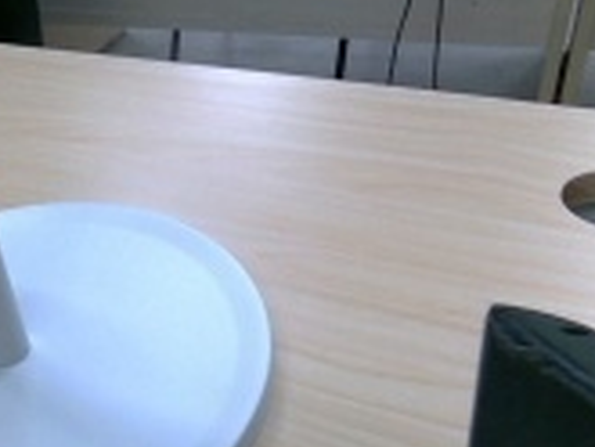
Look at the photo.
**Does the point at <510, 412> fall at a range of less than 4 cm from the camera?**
Nope

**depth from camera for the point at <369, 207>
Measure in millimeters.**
393

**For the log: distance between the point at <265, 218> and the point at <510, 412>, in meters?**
0.297

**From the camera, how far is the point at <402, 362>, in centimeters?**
30.6

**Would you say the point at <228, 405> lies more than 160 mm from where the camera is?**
Yep

